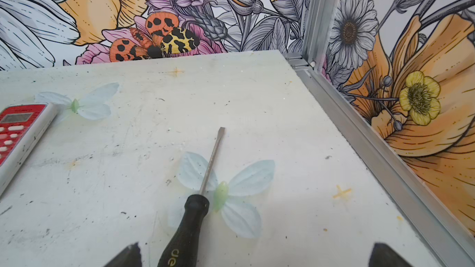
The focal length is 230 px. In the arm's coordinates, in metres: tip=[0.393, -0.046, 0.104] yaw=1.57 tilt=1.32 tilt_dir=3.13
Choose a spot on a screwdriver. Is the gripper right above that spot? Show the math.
Screwdriver: pixel (195, 206)
Spot straight below the gripper: below the picture
Gap right in the picture ≈ -0.046 m
Gap up in the picture ≈ 0.070 m
Picture right, in the arm's axes = (cos(yaw), sin(yaw)) = (cos(1.57), sin(1.57)) = (0.001, 1.000)
Picture up, in the arm's axes = (-sin(yaw), cos(yaw)) = (-1.000, 0.001)
Move = gap right × picture right + gap up × picture up = -0.046 × (0.001, 1.000) + 0.070 × (-1.000, 0.001) = (-0.070, -0.046) m
Goal = tip + move = (0.393, -0.046) + (-0.070, -0.046) = (0.323, -0.092) m
Distance to move = √((-0.070)² + (-0.046)²) = 0.084 m
Lined up (within 0.02 m)? 0.084 ≥ 0.02, so no
